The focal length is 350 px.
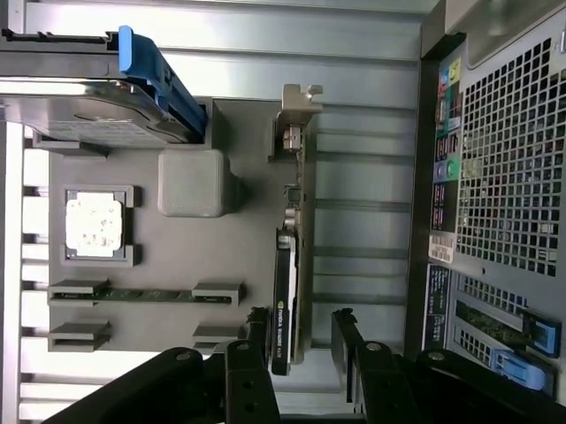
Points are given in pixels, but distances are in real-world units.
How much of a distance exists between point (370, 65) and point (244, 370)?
0.889ft

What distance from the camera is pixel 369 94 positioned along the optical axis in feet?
0.949

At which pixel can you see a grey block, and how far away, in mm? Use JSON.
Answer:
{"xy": [192, 183], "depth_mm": 145}

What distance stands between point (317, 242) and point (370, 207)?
5.4 centimetres

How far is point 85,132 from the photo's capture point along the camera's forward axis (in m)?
0.212

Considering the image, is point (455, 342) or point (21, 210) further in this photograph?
point (21, 210)

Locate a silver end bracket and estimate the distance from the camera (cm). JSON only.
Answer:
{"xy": [295, 111], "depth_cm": 16.9}

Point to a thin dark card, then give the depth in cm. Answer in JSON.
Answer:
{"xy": [285, 283], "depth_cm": 21.4}

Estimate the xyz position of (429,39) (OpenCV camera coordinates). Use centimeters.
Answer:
(11.1, -13.3, 25.9)

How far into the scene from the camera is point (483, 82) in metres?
0.215

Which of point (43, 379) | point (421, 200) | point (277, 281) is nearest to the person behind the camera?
point (277, 281)

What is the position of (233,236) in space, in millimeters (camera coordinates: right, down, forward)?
(-40, 17, 288)

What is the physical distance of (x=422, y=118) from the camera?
27.3 cm

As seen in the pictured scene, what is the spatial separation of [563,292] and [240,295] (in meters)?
0.206

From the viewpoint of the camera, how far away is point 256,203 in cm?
28.8

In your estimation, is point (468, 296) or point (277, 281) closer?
point (277, 281)

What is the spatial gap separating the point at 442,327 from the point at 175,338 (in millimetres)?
219

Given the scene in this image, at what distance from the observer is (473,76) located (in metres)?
0.225

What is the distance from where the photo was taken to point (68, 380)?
0.297 metres

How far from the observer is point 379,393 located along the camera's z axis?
81mm
